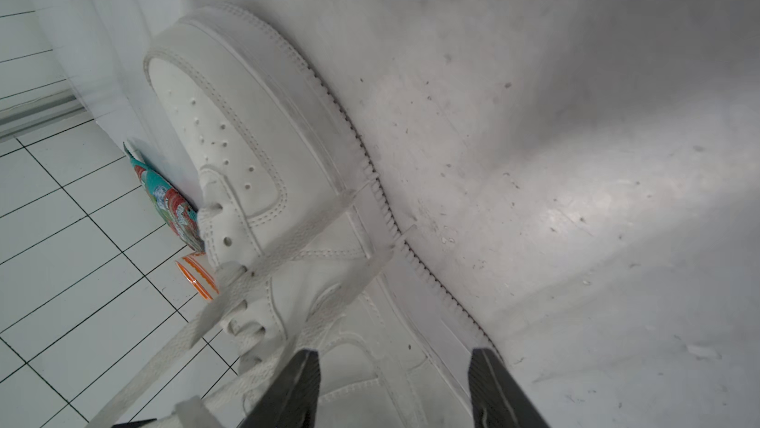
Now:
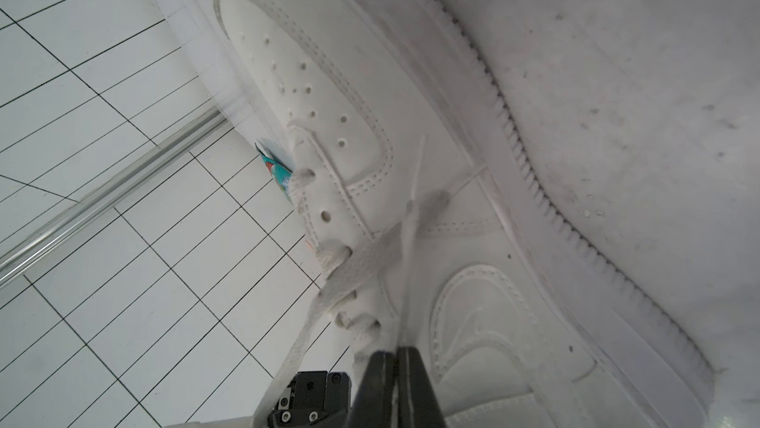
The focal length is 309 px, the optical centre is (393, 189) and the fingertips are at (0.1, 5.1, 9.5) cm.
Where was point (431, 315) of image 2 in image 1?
[306, 320]
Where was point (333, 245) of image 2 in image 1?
[231, 265]
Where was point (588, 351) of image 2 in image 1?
[421, 349]
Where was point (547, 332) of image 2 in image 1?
[392, 334]
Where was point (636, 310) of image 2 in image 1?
[457, 320]
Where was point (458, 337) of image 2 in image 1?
[325, 336]
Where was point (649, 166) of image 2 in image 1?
[479, 207]
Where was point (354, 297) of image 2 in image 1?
[245, 307]
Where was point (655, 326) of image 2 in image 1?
[468, 331]
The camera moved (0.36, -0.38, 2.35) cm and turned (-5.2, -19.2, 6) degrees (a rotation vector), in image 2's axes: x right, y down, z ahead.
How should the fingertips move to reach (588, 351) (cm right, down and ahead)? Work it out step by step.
In image 1: (421, 349)
Lens distortion: small, but non-square pixels can throw off triangulation
Depth: about 10.5 cm
Right of the camera: about 6.7 cm
Down from the camera: about 5.2 cm
Offset = (right, down, depth) - fingertips = (6.7, 5.2, 10.5) - (0.1, 5.1, 9.5) = (6.6, 0.1, 1.0) cm
Between the fingers? no
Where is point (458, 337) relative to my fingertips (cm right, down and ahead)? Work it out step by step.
In image 1: (325, 336)
Lens distortion: small
With the camera's turn undone = (325, 336) rotated by (5.2, 19.2, -6) degrees = (444, 302)
Disparity in y = 302 - 337 = -35 px
Pixels from centre = 302 - 189 = 113 px
Depth = (focal length * move down - pixels from centre * move ahead) / disparity = (309 * (-0.38) - 113 * 2.35) / (-35) = (-117.42 - 265.55) / (-35) = -382.97 / (-35) = 10.9 cm
Right of the camera: about 2.3 cm
Down from the camera: about 4.9 cm
Offset = (right, down, depth) - fingertips = (2.3, 4.9, 10.9) - (0.1, 5.1, 9.5) = (2.2, -0.2, 1.4) cm
Between the fingers? maybe
